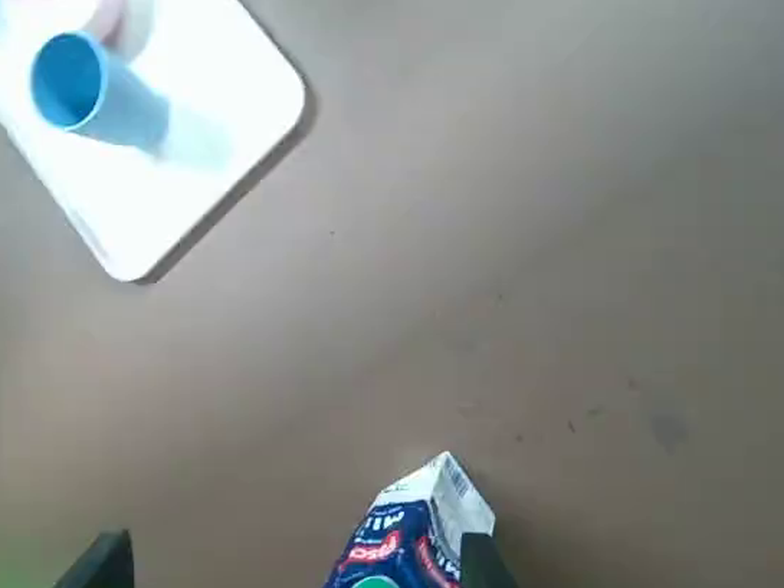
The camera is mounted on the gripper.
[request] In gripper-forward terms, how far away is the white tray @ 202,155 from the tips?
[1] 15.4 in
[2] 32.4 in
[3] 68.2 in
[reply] 1
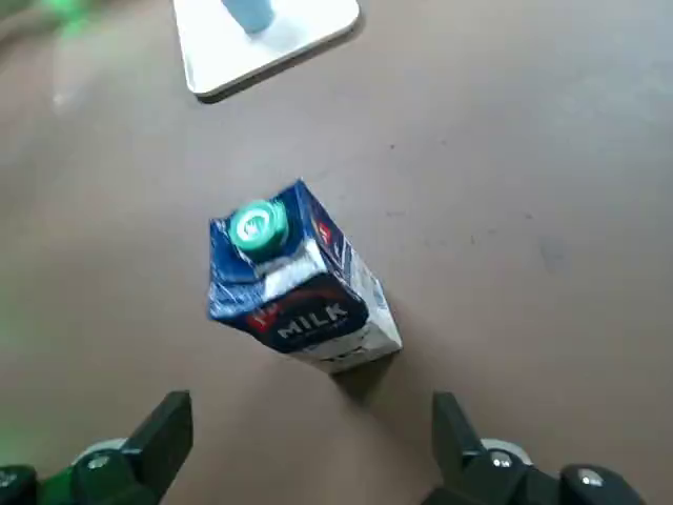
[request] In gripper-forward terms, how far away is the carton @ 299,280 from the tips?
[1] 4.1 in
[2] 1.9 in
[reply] 2
